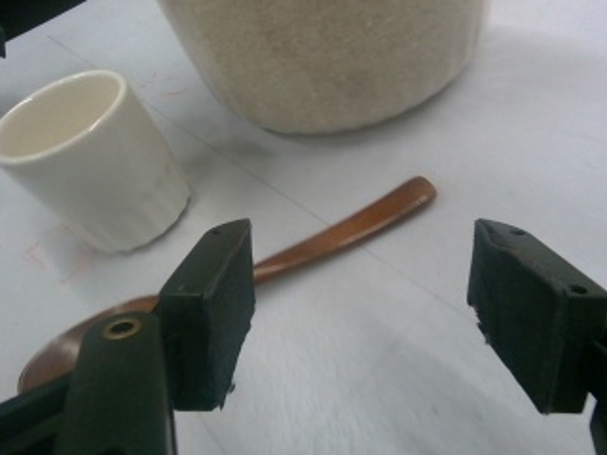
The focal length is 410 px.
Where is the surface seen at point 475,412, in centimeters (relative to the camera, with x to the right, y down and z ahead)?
(5.6, 6.0, 13.0)

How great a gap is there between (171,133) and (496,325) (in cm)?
24.6

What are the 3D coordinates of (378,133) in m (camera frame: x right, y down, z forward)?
(0.041, -0.051, 0.224)

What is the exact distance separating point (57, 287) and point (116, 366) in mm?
184

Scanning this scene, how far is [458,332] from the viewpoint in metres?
0.147

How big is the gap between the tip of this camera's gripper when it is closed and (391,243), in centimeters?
7.1

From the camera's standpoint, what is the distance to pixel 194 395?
0.243 ft

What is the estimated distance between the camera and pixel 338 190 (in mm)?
206

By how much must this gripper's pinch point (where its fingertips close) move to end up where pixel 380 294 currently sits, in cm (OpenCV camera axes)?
(1.6, 2.1, 5.3)

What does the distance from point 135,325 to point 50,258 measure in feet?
0.641

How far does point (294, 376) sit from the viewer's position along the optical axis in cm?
15.4

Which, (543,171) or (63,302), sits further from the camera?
(63,302)

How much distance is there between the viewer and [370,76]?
18.4 cm

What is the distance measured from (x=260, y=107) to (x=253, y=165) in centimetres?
3.8

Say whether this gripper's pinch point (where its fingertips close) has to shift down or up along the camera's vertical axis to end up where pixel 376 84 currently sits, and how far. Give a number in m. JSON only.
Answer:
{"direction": "up", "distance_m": 0.073}

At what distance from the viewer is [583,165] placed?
0.176m

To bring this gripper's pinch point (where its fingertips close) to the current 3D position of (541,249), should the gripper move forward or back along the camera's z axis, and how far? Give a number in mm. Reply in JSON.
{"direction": "back", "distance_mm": 31}

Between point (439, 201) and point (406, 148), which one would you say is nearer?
point (439, 201)

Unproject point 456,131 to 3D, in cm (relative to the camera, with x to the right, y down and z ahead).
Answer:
(7.9, -5.0, 21.0)

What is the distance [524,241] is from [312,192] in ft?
0.440

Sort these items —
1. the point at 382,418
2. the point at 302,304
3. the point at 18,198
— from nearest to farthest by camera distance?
the point at 382,418
the point at 302,304
the point at 18,198

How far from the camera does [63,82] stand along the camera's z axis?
7.97 inches

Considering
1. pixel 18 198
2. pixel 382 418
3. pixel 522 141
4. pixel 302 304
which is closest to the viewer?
pixel 382 418

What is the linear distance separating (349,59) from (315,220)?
7.4 centimetres

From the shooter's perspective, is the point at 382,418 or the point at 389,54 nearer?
the point at 382,418

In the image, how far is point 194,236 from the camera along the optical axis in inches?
8.36

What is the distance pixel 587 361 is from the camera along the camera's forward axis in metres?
0.067
